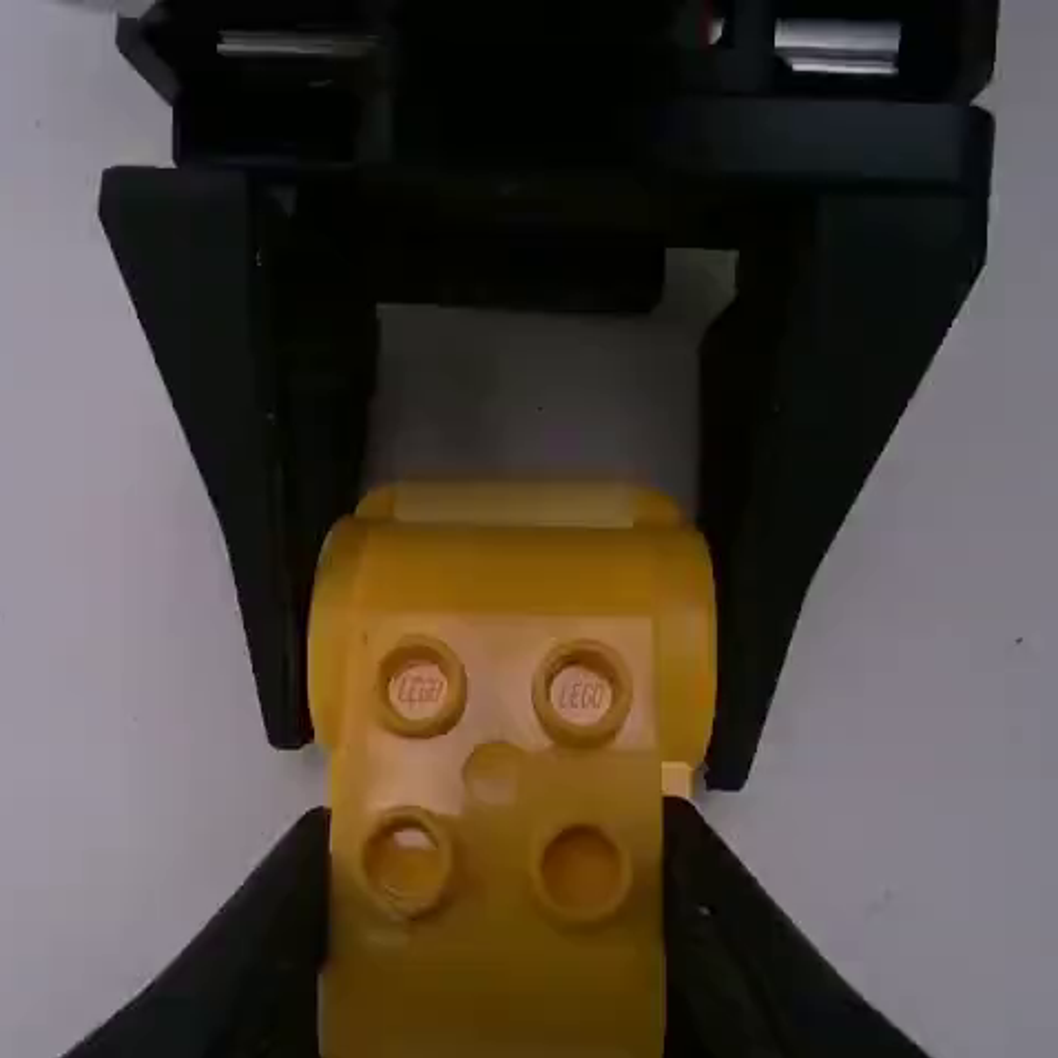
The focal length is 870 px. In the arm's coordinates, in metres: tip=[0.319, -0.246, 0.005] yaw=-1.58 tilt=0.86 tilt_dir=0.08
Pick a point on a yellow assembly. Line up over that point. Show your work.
Yellow assembly: pixel (496, 764)
Going straight down, the gripper lands at: (497, 853)
Error right in the image ~ 0.001 m
Error up in the image ~ 0.008 m
Image right, in the arm's axes = (cos(yaw), sin(yaw)) = (cos(-1.58), sin(-1.58)) = (-0.009, -1.000)
Image up, in the arm's axes = (-sin(yaw), cos(yaw)) = (1.000, -0.009)
Move = error right * image right + error up * image up = 0.001 * (-0.009, -1.000) + 0.008 * (1.000, -0.009) = (0.008, -0.001) m
New position = tip + move = (0.319, -0.246) + (0.008, -0.001) = (0.327, -0.247) m
Distance to move = sqrt(0.008**2 + (-0.001)**2) = 0.008 m
Lined up already (within 0.02 m)? 0.008 < 0.02, so yes
